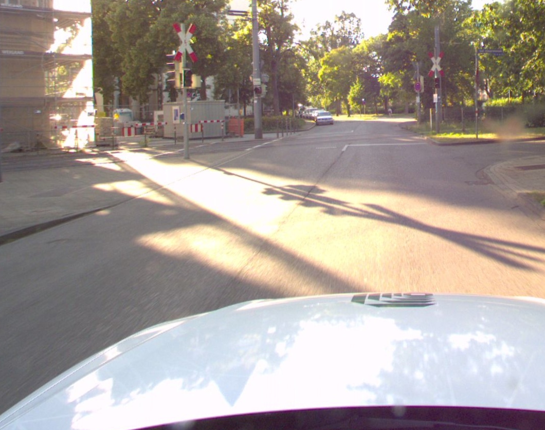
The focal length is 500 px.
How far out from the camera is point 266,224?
7325 millimetres

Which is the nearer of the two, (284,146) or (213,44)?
(284,146)

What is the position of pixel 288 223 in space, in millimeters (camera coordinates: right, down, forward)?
(273, 103, 7244)

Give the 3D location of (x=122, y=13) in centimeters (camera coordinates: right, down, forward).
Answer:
(-1341, -1819, 4690)

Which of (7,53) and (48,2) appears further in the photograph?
(48,2)

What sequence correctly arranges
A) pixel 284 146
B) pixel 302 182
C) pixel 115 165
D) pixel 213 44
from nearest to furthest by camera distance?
pixel 302 182 → pixel 115 165 → pixel 284 146 → pixel 213 44

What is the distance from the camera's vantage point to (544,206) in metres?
6.52

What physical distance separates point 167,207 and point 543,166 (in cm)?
781

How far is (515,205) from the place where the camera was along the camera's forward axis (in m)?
7.01

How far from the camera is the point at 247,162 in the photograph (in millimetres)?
15899

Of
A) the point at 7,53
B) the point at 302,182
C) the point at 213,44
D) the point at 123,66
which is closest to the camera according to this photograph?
the point at 302,182

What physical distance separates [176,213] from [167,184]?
11.9 ft

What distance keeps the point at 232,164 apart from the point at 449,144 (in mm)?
7889

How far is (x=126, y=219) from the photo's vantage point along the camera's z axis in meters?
8.41

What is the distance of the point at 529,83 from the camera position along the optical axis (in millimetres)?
22388

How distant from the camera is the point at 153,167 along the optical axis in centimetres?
1586

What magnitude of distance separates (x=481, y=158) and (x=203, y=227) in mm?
9130

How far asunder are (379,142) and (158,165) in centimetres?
936

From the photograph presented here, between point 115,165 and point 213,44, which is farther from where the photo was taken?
point 213,44

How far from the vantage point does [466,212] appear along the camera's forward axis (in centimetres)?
697

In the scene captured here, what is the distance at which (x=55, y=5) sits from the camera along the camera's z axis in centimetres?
2420

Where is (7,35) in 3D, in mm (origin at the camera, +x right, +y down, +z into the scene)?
(-11234, -7881, 23708)

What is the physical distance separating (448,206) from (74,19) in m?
23.3
